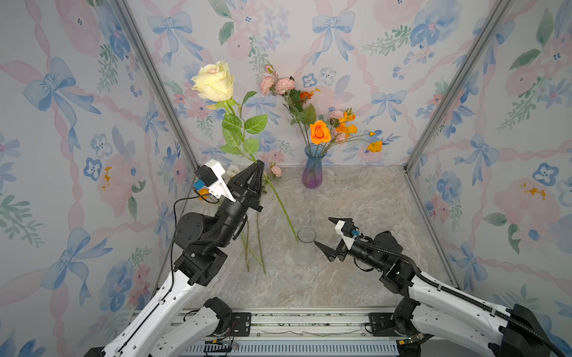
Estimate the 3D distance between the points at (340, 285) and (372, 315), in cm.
14.0
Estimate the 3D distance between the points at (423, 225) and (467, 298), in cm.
59.9
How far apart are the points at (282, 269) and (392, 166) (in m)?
0.846
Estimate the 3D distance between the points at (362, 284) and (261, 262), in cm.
39.8
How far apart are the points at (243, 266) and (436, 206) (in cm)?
91.8
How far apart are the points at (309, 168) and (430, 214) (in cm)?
64.3
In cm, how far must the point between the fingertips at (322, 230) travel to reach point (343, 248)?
9.9
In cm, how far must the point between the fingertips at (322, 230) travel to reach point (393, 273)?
23.3
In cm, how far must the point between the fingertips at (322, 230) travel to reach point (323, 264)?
24.6
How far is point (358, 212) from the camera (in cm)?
105.4
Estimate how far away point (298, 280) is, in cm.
85.5
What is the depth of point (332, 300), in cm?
81.2
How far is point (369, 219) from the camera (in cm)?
102.8
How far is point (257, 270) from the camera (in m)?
0.881
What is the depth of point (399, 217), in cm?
103.9
